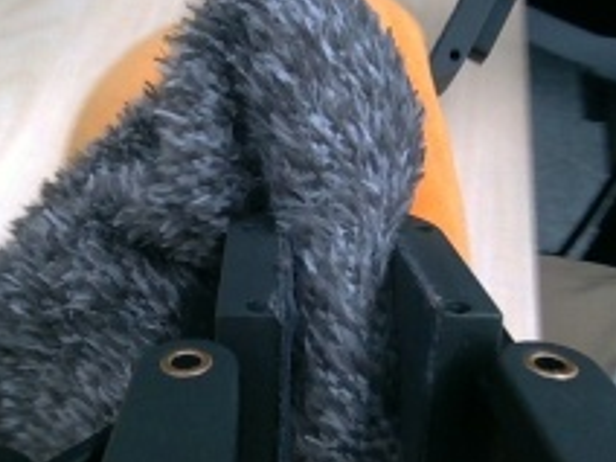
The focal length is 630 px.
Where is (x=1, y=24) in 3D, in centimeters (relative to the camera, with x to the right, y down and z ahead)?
(-13.8, -9.3, 27.4)

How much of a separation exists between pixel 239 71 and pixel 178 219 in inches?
0.96

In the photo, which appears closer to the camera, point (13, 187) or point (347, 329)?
point (347, 329)

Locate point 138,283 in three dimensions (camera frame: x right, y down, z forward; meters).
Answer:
(-0.027, 0.008, 0.099)

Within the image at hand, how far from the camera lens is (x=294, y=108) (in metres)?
0.092

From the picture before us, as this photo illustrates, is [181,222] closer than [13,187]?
Yes

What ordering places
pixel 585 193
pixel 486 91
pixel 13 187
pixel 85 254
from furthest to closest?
1. pixel 585 193
2. pixel 486 91
3. pixel 13 187
4. pixel 85 254

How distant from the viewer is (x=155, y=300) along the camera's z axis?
0.324ft

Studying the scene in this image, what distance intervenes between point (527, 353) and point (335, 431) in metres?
0.028

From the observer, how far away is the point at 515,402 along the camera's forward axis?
0.067 meters

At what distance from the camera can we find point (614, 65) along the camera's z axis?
4.873 feet

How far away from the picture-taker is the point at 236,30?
9.3 cm

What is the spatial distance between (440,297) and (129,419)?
40mm

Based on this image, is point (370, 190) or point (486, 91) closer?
point (370, 190)

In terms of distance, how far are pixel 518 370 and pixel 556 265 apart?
1.172 feet

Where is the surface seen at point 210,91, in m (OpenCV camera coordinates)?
(-0.015, -0.022, 0.097)

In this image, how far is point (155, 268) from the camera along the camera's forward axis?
0.328 feet

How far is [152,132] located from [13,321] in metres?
0.038

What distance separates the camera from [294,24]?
9.1cm

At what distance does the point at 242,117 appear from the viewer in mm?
96

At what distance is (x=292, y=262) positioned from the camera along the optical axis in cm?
9.2

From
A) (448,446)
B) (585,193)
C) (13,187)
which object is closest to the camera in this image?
(448,446)
